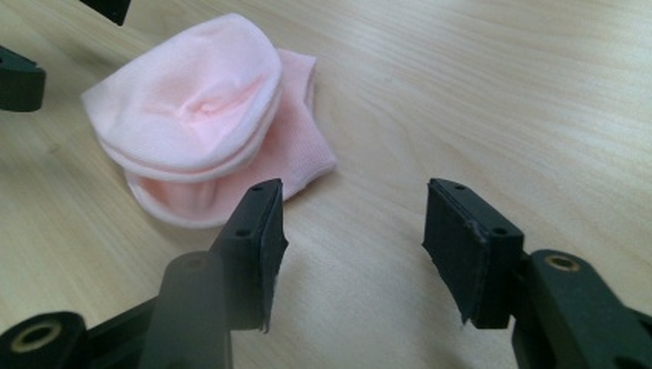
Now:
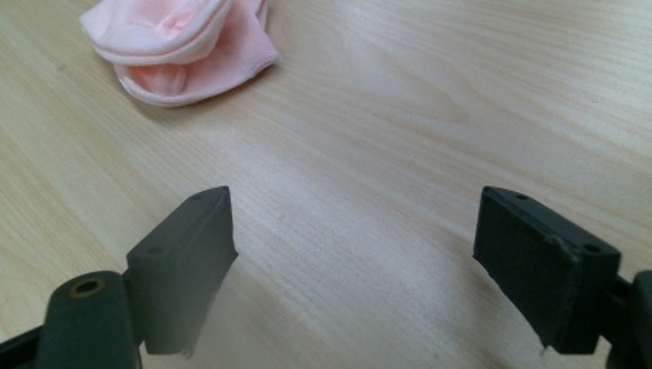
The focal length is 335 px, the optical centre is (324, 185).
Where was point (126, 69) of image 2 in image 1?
[141, 179]
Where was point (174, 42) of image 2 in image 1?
[211, 159]
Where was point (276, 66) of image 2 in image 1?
[331, 172]
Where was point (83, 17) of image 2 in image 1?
[87, 100]
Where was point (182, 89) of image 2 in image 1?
[210, 204]
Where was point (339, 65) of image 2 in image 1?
[410, 174]
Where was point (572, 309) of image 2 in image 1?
on the gripper
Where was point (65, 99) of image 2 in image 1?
[56, 197]
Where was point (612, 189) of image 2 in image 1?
out of view
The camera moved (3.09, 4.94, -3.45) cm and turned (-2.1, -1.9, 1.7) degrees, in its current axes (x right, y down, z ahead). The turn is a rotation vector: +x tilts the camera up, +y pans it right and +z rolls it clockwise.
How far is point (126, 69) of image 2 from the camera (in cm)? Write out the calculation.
Match in image 1: (141, 179)
Lens distortion: small
With the camera's turn undone = (141, 179) rotated by (2.1, 1.9, -1.7) degrees = (155, 172)
Parallax in y = 172 - 69 = 103 px
Pixels from centre = 172 - 185 = -13 px
Depth = (focal length * move down - pixels from centre * move ahead) / parallax = (335 * 4.94 - (-13) * (-3.45)) / 103 = (1654.9 - 44.85) / 103 = 1610.05 / 103 = 15.6 cm
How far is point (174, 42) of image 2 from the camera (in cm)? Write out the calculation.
Match in image 1: (211, 159)
Lens distortion: small
With the camera's turn undone = (211, 159) rotated by (2.1, 1.9, -1.7) degrees = (222, 150)
Parallax in y = 150 - 42 = 108 px
Pixels from centre = 150 - 185 = -35 px
Depth = (focal length * move down - pixels from centre * move ahead) / parallax = (335 * 4.94 - (-35) * (-3.45)) / 108 = (1654.9 - 120.75) / 108 = 1534.15 / 108 = 14.2 cm
